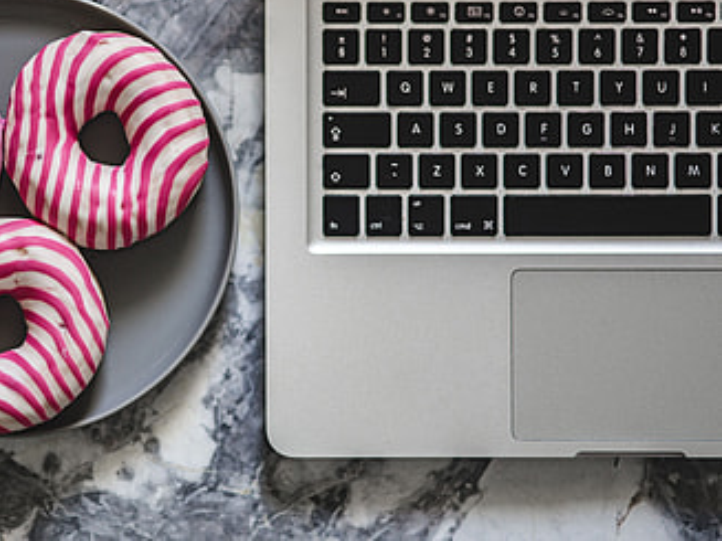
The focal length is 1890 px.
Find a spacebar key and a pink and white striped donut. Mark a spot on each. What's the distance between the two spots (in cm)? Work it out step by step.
Spacebar key: at (608, 215), depth ≈ 84.9 cm
Pink and white striped donut: at (142, 118), depth ≈ 83.6 cm
Offset across the image ≈ 21.3 cm
Depth offset = 84.9 − 83.6 = 1.3 cm
Straight-line distance = √(offset across the image² + depth offset²) = √(21.3² + 1.3²) = 21.3 cm
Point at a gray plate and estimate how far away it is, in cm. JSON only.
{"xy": [131, 279], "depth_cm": 86.1}
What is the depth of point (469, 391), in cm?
84.9
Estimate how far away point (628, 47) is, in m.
0.849
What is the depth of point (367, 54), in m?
0.848
